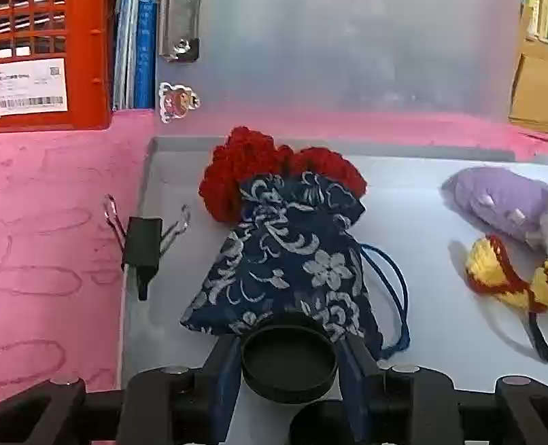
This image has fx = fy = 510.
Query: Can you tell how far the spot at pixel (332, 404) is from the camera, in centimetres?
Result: 16.6 cm
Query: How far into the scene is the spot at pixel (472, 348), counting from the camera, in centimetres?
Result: 21.5 cm
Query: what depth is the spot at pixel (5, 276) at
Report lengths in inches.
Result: 9.0 in
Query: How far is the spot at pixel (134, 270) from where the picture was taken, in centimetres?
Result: 20.1 cm
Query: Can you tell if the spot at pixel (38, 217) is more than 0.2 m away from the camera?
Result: Yes
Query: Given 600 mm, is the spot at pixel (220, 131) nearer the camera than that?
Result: Yes
